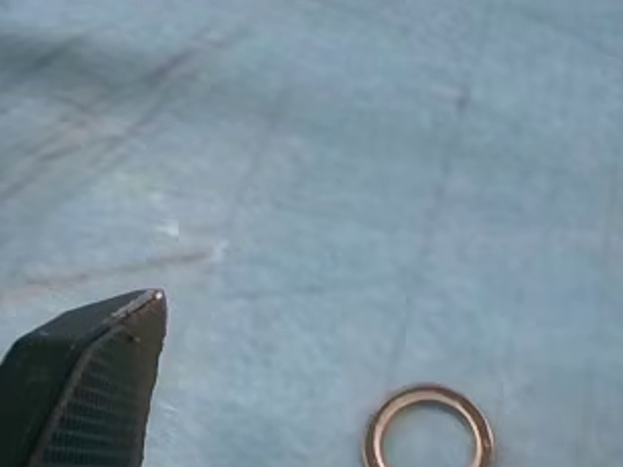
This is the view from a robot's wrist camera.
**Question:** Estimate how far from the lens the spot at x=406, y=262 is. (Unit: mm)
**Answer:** In camera coordinates, the spot at x=406, y=262 has a depth of 204 millimeters.

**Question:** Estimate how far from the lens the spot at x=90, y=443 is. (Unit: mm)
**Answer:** In camera coordinates, the spot at x=90, y=443 has a depth of 78 millimeters.

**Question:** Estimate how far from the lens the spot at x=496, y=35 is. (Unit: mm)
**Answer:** In camera coordinates, the spot at x=496, y=35 has a depth of 249 millimeters.

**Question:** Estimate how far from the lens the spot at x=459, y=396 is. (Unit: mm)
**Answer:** In camera coordinates, the spot at x=459, y=396 has a depth of 179 millimeters.

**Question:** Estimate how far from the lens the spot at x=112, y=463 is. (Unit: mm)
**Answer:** In camera coordinates, the spot at x=112, y=463 has a depth of 84 millimeters.

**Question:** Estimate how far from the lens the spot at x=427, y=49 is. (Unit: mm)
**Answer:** In camera coordinates, the spot at x=427, y=49 has a depth of 246 millimeters.

